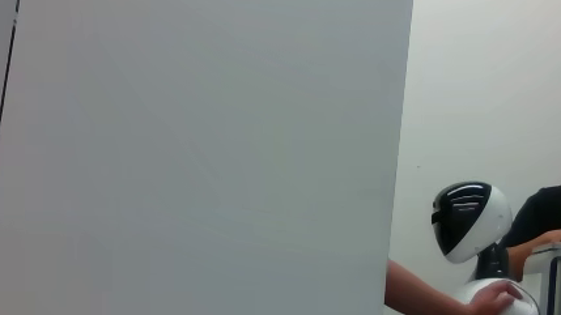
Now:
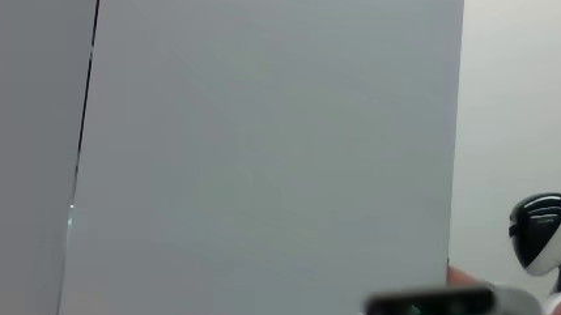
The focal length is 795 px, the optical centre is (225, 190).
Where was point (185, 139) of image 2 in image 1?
[116, 118]
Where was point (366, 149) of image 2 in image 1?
[309, 136]
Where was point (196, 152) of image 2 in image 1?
[128, 132]
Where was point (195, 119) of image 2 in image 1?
[128, 97]
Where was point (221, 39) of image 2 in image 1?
[158, 12]
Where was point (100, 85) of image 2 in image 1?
[23, 55]
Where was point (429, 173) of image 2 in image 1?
[372, 163]
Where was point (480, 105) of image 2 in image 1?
[407, 91]
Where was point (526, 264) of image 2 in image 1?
[446, 251]
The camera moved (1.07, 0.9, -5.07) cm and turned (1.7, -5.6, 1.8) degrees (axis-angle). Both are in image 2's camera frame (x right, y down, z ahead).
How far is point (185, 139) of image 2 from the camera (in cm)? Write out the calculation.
Match in image 1: (116, 118)
Lens distortion: small
Corrected for the turn = (116, 118) rotated by (-1.7, 5.6, -1.8) degrees = (193, 144)
Parallax in x = 193 - 185 = 8 px, too small to triangulate
Depth ≈ 85.7 cm
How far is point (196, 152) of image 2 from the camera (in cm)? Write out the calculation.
Match in image 1: (128, 132)
Lens distortion: small
Corrected for the turn = (128, 132) rotated by (-1.7, 5.6, -1.8) degrees = (205, 158)
Parallax in x = 205 - 196 = 9 px, too small to triangulate
Depth ≈ 85.3 cm
